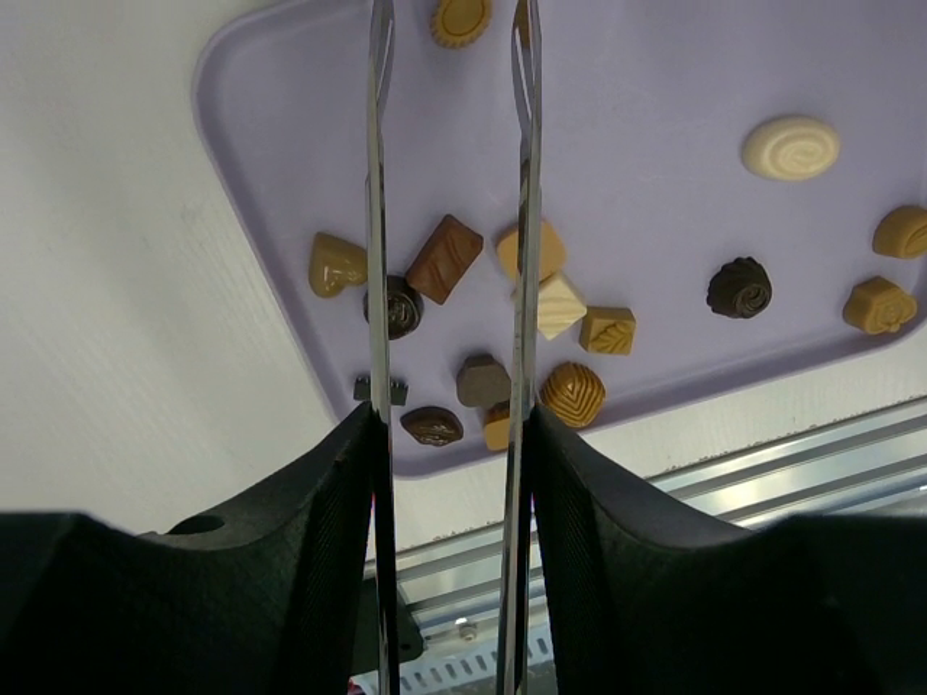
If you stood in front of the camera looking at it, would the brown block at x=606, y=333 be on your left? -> yes
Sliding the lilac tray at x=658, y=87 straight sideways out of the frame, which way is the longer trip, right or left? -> left
